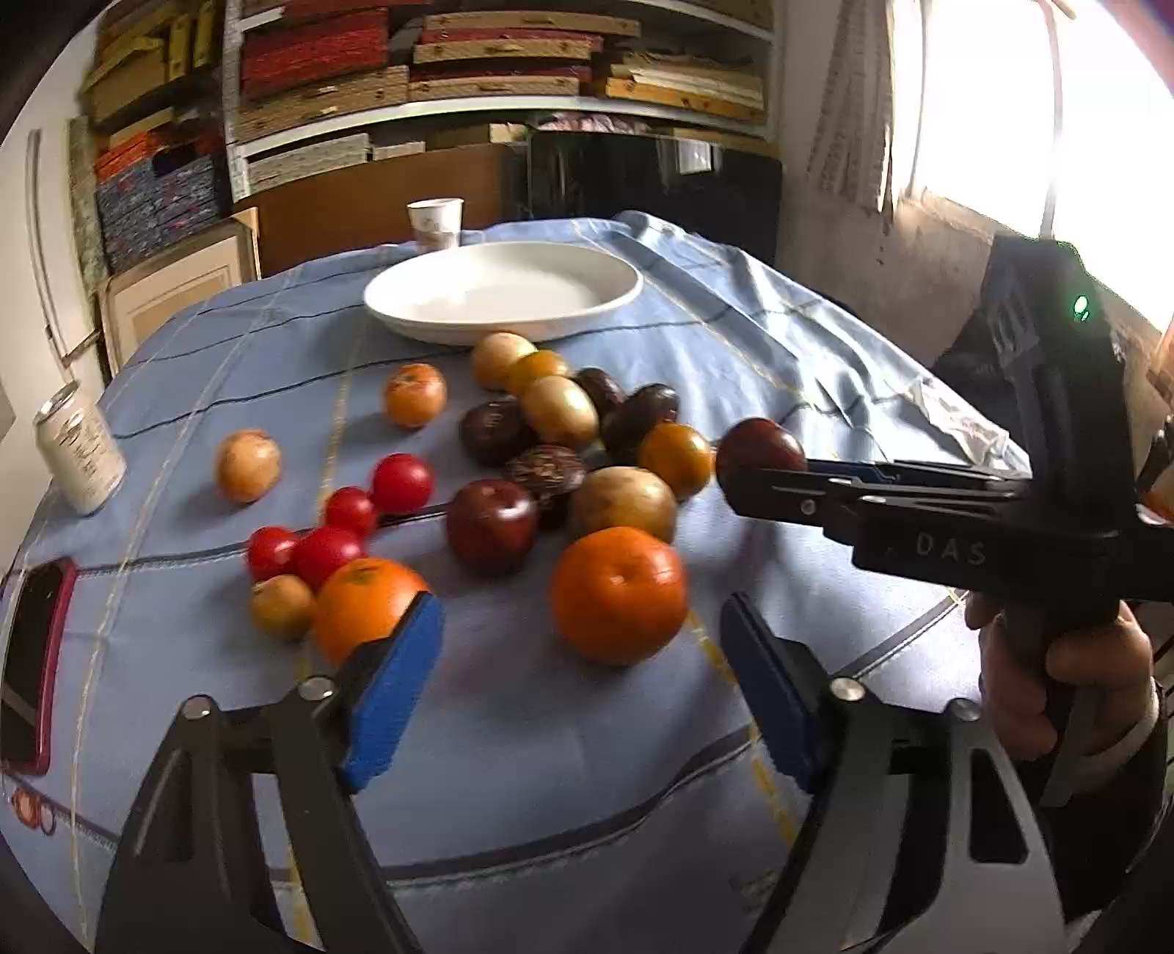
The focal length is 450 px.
What would the coordinates of the paper cup be in the camera's reference frame (x forward, y left, z up), in centimetres? (49.8, 19.3, 35.2)
